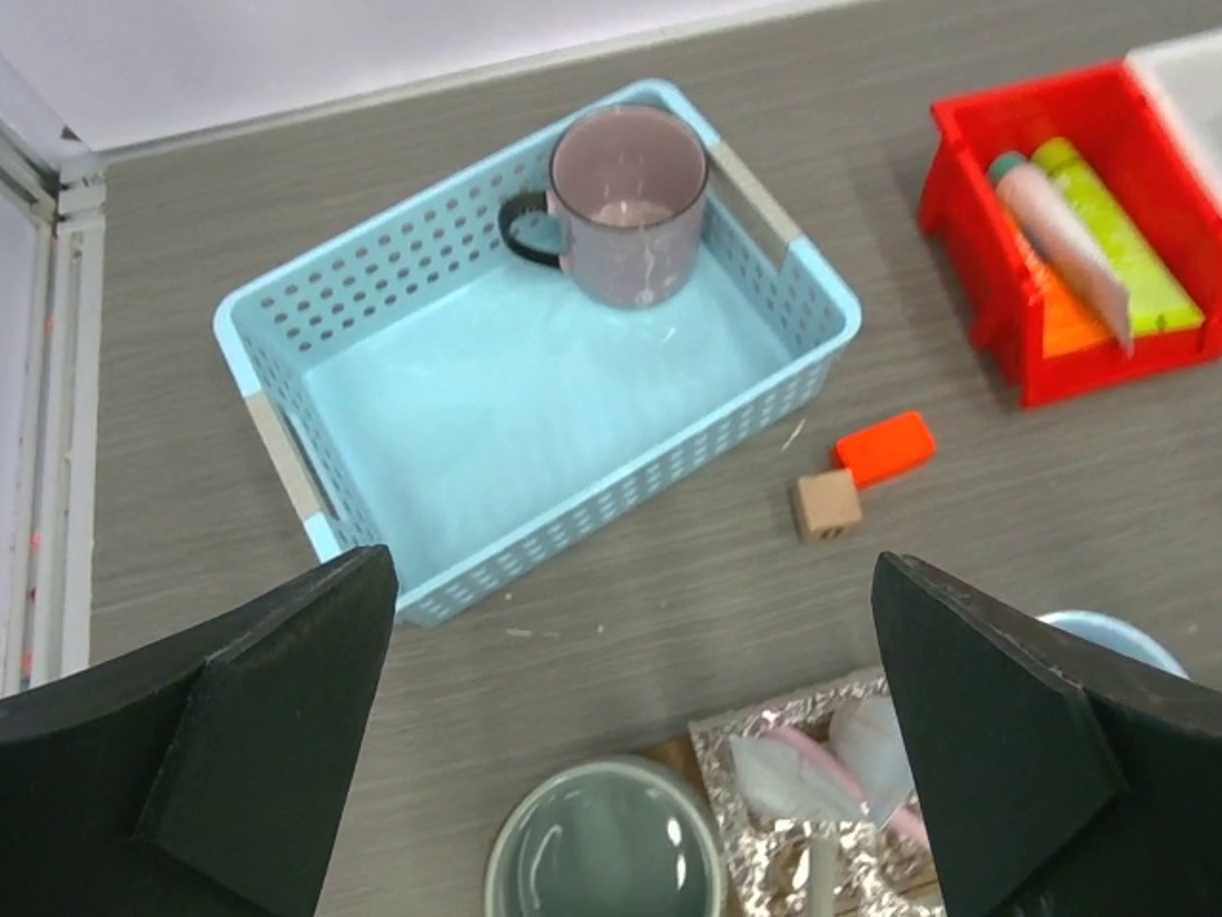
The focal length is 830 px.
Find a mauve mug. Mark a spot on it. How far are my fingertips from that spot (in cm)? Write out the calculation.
Where the fingertips would meet: pixel (627, 562), depth ≈ 14.9 cm
Mauve mug: pixel (629, 201), depth ≈ 49.9 cm
Forward = object depth - fingertip depth = 49.9 - 14.9 = 35.0 cm
Right of the fingertips ≈ -0.6 cm
Down from the fingertips ≈ -17.5 cm
Straight-line distance = √(forward² + right² + down²) = √(35.0² + (-0.6)² + (-17.5)²) = 39.1 cm
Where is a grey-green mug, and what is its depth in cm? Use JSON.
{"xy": [610, 841], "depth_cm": 37.8}
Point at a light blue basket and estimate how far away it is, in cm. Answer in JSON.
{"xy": [505, 402], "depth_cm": 50.7}
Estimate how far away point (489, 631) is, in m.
0.459
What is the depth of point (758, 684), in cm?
44.0
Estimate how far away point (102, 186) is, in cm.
60.1
